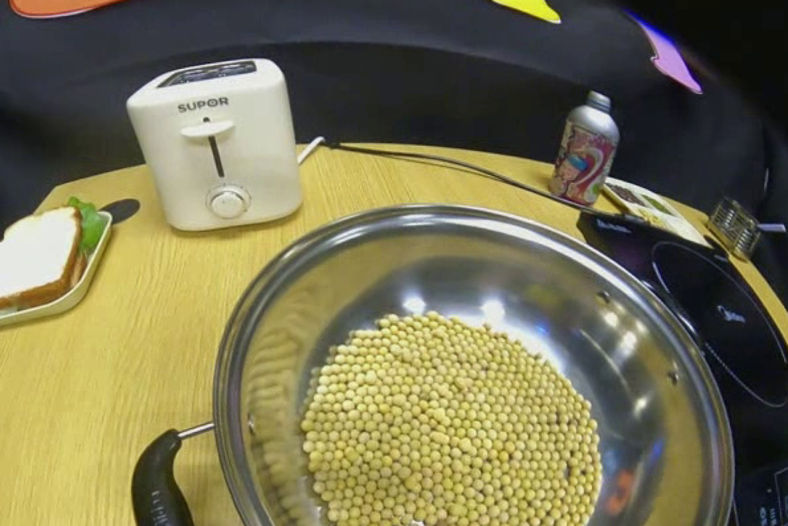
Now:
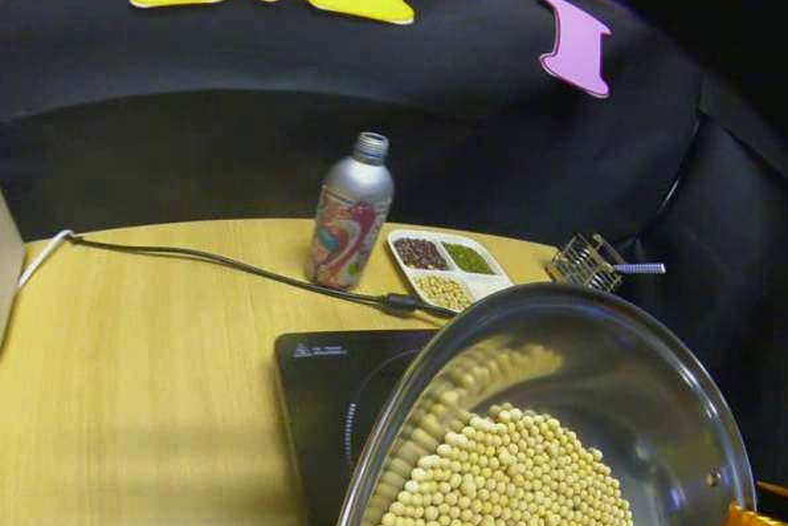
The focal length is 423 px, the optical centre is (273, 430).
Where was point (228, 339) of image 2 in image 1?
hidden
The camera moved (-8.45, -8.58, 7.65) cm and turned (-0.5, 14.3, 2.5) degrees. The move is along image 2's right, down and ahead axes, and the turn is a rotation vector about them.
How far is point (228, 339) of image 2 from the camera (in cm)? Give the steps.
Same point in image 1: hidden, so can't triangulate
Estimated depth: about 30.7 cm
